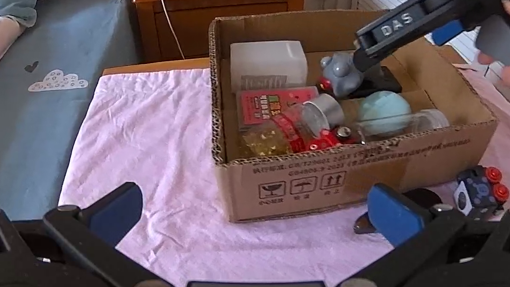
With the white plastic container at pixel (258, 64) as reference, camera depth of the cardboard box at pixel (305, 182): closer.
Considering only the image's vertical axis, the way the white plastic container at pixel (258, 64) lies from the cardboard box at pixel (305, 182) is up.
